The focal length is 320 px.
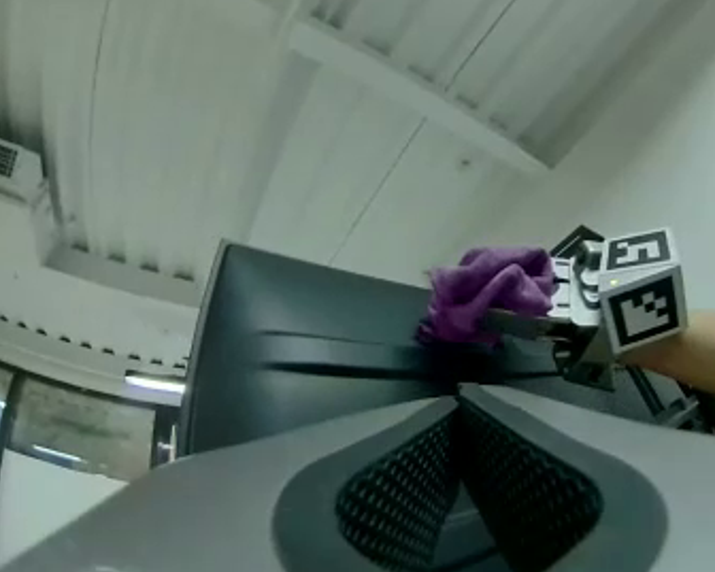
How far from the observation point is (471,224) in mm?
1859

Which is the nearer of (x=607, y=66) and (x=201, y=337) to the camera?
(x=201, y=337)

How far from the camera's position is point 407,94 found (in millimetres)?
1164

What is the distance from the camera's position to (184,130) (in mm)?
1374

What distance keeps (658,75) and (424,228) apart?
150.7 cm

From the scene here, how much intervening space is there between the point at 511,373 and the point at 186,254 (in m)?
2.084

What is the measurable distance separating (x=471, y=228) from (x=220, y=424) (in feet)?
6.190

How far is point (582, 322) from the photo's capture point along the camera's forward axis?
0.208 m

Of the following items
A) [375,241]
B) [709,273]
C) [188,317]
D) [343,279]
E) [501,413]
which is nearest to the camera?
[501,413]

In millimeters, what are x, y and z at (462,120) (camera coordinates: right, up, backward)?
(436, 736, -1240)

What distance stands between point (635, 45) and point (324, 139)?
1628mm

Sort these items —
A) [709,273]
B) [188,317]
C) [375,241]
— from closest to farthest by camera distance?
[709,273] < [375,241] < [188,317]

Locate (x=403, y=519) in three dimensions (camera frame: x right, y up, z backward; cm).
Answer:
(0.9, -6.6, -8.2)

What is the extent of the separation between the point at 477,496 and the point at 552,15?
163.3cm

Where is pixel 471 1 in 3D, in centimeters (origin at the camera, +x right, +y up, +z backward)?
(37.3, 111.6, -90.6)

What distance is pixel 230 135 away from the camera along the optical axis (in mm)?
1403

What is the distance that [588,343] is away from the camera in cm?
20.7

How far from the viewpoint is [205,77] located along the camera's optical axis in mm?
1189

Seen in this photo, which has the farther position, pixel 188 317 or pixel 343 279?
pixel 188 317

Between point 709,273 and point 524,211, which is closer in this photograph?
point 709,273

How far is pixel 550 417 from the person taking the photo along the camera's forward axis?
0.079 metres

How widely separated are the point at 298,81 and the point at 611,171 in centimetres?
143.4

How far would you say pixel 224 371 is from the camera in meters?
0.223
